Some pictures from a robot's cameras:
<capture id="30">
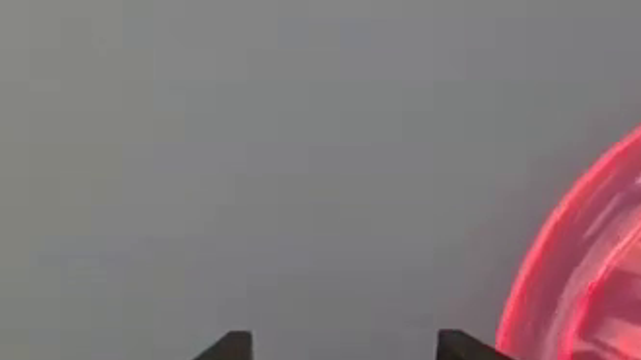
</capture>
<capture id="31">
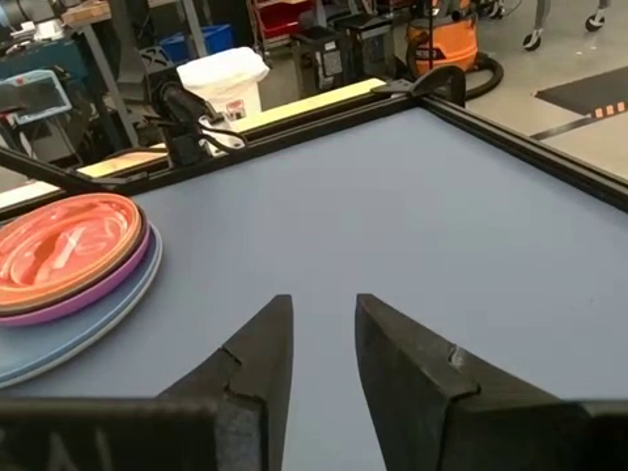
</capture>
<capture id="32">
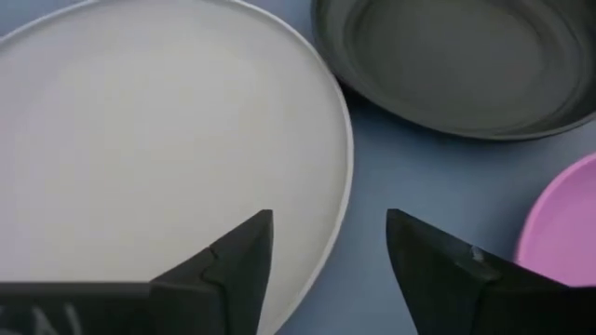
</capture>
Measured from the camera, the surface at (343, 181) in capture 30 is 145 millimeters away.
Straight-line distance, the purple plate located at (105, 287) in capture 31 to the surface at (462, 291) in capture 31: 314 millimeters.
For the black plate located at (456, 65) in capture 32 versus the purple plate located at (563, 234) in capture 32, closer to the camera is the purple plate.
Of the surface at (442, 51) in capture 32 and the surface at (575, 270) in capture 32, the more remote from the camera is the surface at (442, 51) in capture 32.
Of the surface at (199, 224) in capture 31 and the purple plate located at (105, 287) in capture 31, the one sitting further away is the surface at (199, 224) in capture 31.
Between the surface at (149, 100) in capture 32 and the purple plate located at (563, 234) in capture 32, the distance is 238 millimeters.
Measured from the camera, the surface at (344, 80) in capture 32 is 174 millimeters away.
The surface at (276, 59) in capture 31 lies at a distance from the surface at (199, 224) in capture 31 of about 3445 millimeters.
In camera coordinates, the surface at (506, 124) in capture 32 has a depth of 175 millimeters.
